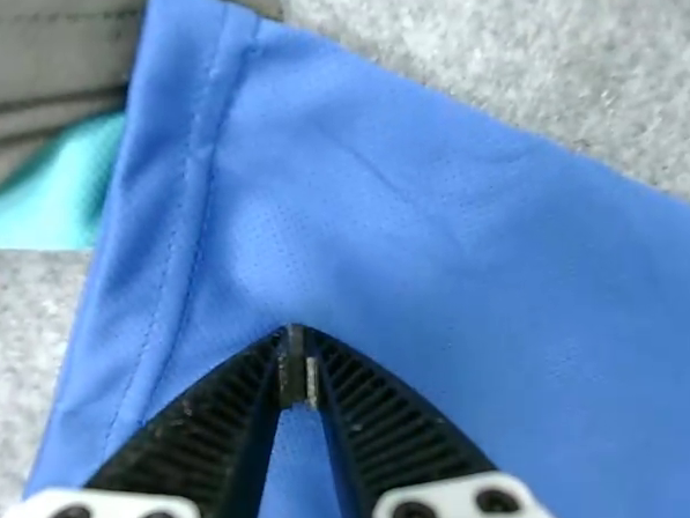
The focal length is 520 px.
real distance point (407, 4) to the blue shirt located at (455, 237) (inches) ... 2
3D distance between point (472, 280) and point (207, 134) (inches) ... 3
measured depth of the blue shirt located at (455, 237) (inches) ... 5
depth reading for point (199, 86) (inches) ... 4
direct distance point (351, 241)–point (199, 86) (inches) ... 2
